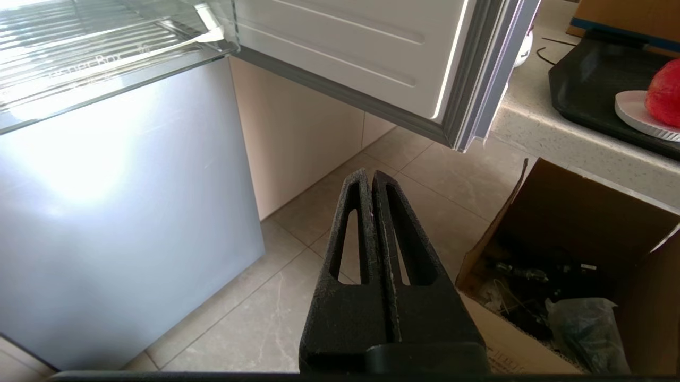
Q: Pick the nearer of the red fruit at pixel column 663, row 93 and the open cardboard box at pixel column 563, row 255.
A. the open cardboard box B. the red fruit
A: B. the red fruit
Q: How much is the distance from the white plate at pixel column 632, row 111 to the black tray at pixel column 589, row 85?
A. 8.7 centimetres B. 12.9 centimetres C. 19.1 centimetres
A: A. 8.7 centimetres
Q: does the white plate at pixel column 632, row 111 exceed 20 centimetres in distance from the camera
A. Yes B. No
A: A. Yes
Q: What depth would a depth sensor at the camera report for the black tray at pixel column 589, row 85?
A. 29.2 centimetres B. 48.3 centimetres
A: B. 48.3 centimetres
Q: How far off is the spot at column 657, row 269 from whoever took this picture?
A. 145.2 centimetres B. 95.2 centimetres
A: B. 95.2 centimetres
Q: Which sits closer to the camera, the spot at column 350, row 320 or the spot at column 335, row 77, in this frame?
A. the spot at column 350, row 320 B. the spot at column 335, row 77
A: A. the spot at column 350, row 320
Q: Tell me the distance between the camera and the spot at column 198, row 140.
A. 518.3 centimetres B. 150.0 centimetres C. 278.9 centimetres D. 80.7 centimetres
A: D. 80.7 centimetres
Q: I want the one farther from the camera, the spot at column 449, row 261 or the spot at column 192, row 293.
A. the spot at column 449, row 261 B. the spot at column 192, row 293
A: A. the spot at column 449, row 261
